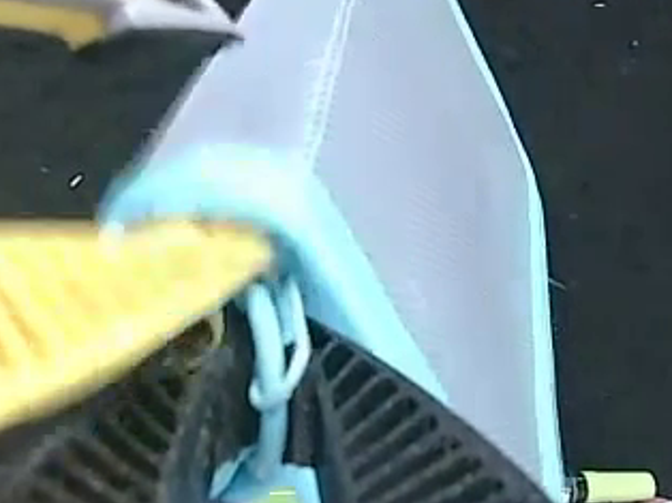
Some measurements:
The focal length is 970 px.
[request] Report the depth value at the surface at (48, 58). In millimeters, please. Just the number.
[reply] 298
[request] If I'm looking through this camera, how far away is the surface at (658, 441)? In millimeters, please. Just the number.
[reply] 341
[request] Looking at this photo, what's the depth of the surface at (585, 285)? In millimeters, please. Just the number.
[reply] 336
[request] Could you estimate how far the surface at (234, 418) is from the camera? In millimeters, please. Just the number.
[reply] 122
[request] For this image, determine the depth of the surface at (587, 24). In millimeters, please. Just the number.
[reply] 338
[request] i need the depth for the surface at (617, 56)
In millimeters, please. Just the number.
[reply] 341
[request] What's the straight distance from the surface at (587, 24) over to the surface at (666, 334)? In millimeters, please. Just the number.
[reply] 112
